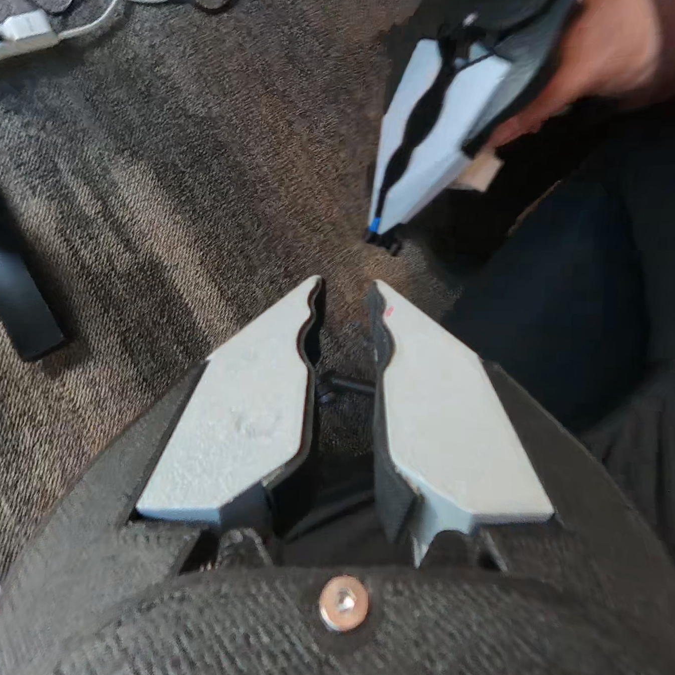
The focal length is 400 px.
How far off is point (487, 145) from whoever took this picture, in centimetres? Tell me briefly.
Looking through the camera, point (487, 145) is about 21.0 cm away.
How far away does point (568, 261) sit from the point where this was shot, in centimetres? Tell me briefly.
The image puts point (568, 261) at a depth of 33.7 cm.
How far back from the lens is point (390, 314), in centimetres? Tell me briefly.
The image puts point (390, 314) at a depth of 11.0 cm.
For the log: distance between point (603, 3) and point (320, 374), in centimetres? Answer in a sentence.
In the real scene, point (603, 3) and point (320, 374) are separated by 63.8 cm, point to point.
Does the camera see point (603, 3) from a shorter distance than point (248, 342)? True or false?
False.
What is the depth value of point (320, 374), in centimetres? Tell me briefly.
The distance from the camera to point (320, 374) is 75.5 cm.
